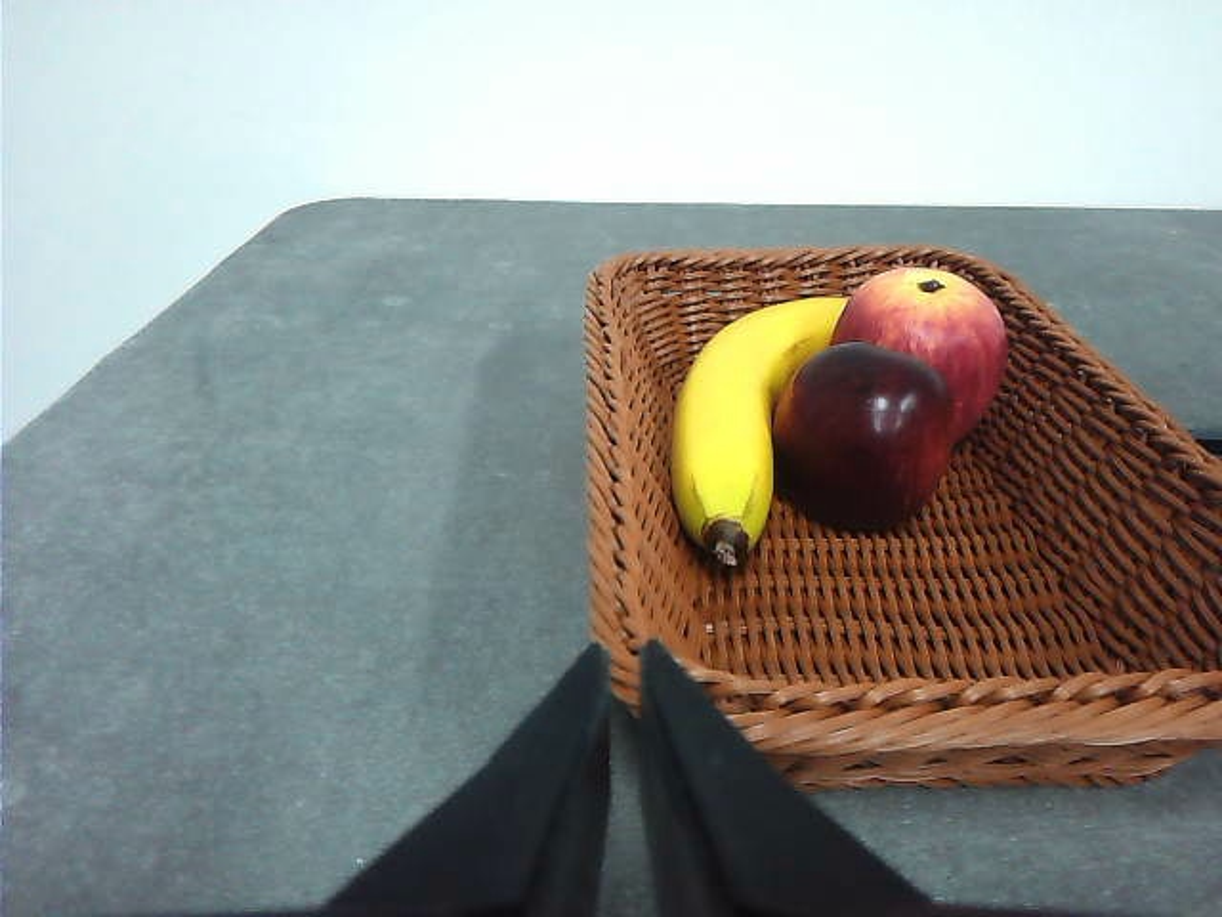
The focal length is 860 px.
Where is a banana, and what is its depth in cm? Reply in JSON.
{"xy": [736, 423], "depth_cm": 31.5}
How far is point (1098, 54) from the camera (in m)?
0.649
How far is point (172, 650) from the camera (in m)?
0.287
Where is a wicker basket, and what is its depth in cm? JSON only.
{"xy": [898, 698], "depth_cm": 19.1}
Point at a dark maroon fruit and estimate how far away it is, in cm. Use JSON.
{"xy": [863, 430], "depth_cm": 29.5}
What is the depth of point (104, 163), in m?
0.693
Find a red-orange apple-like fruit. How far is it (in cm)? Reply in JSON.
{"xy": [936, 331], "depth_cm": 33.1}
